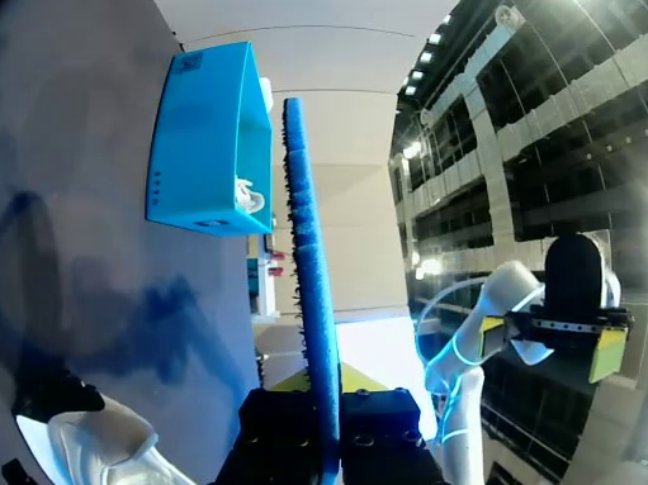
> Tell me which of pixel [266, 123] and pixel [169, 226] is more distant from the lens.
Pixel [266, 123]
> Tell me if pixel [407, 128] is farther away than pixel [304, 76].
Yes
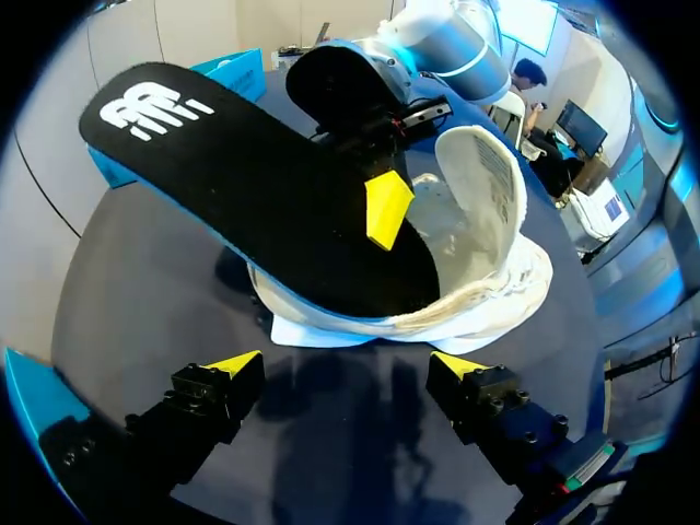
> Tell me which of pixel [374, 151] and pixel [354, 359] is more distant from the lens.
Pixel [354, 359]
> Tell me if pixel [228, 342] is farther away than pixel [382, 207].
Yes
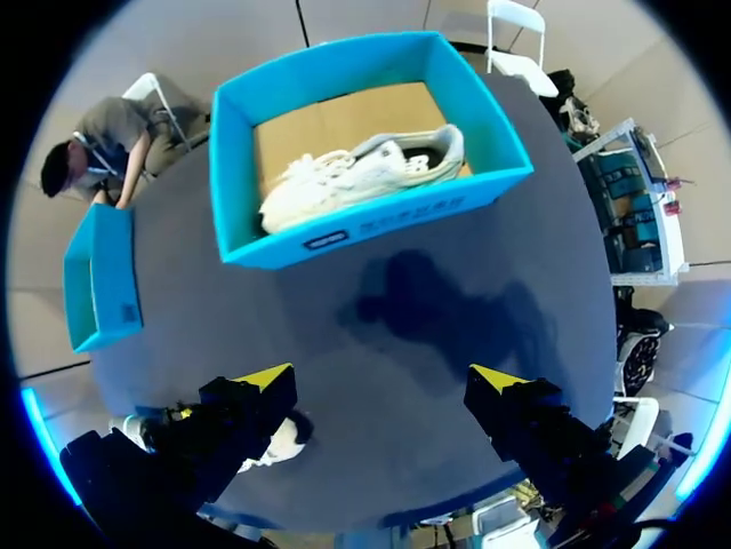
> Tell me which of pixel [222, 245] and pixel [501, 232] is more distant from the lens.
Pixel [501, 232]
